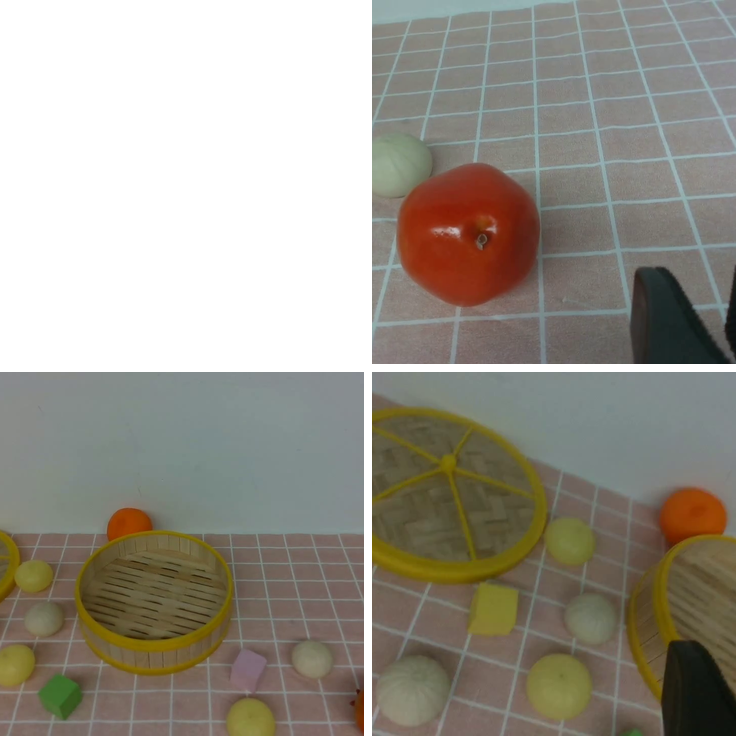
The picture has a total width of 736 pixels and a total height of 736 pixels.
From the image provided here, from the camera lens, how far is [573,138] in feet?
1.205

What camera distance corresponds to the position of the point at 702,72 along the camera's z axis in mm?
412

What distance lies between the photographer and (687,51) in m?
0.438

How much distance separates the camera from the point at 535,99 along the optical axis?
0.408m

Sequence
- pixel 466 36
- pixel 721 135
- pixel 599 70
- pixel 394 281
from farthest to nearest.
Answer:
pixel 466 36 > pixel 599 70 > pixel 721 135 > pixel 394 281

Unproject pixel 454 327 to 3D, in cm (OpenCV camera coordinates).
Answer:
(-5.7, 8.4, 25.9)

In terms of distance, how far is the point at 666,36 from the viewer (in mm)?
458

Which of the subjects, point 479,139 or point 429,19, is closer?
point 479,139

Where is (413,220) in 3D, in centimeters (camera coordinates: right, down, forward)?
(-7.2, 2.0, 23.0)

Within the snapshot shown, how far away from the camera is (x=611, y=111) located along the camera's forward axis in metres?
0.386

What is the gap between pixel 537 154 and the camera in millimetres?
356

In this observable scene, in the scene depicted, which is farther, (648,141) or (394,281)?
(648,141)

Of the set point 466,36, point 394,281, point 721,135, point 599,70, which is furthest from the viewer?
point 466,36

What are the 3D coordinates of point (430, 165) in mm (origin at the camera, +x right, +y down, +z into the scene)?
(-93, -13, 341)

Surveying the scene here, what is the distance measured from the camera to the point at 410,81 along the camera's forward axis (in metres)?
0.447

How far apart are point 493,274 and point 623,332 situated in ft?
0.259

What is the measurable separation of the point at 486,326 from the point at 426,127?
0.657 feet

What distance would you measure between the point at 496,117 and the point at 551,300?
0.185m

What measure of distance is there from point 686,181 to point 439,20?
0.360 meters

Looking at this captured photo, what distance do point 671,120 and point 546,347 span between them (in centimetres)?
20.8

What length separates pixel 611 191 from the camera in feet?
1.062

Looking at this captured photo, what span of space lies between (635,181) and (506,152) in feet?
0.338
